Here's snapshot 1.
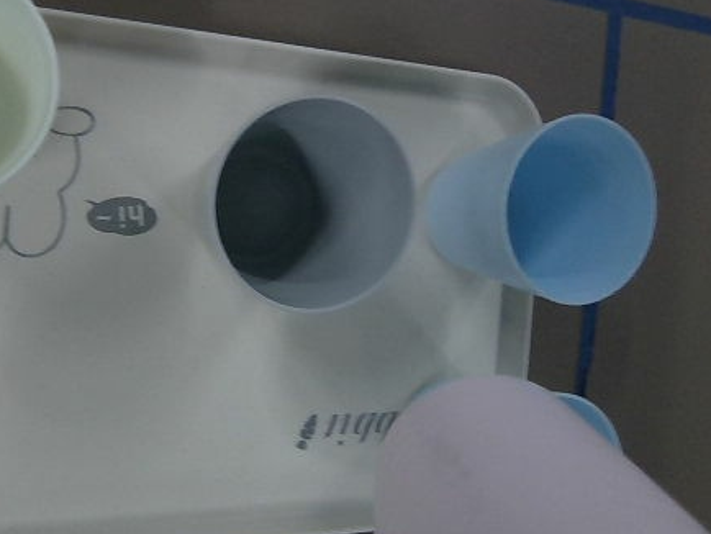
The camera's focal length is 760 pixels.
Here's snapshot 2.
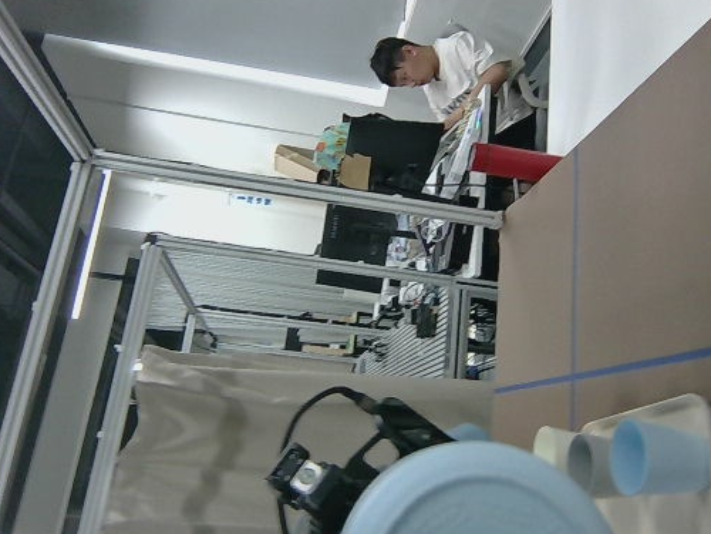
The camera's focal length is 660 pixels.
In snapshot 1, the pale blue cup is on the right.
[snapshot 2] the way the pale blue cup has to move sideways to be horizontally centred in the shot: left.
